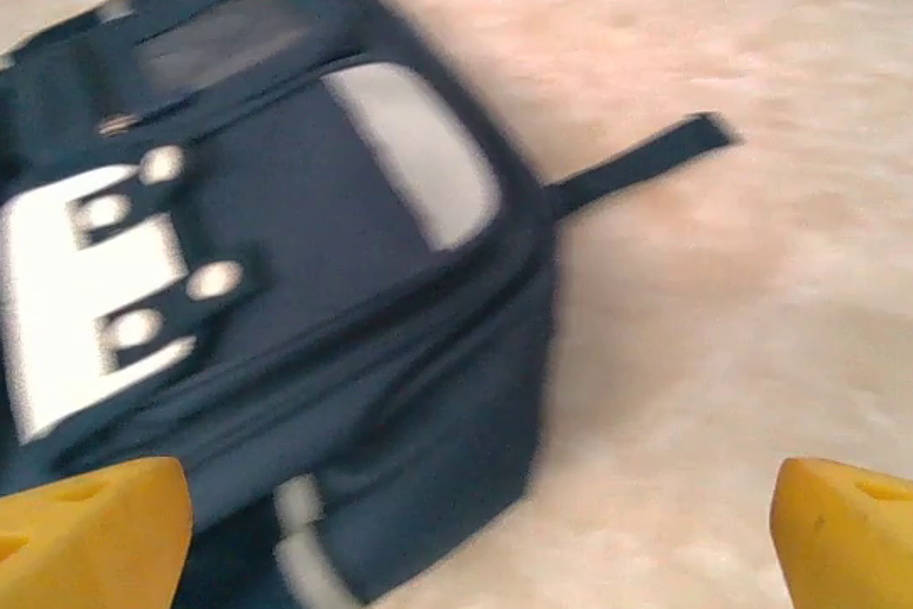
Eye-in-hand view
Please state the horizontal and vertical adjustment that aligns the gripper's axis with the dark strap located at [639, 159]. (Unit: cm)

8.9cm right, 4.6cm down

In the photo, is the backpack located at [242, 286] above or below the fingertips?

above

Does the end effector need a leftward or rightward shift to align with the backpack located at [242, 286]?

left

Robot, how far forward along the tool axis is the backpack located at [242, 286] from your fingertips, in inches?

5.4in

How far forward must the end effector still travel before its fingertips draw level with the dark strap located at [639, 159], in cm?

28.1cm

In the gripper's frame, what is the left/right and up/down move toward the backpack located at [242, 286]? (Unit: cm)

8.4cm left, 4.4cm down

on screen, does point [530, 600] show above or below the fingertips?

below

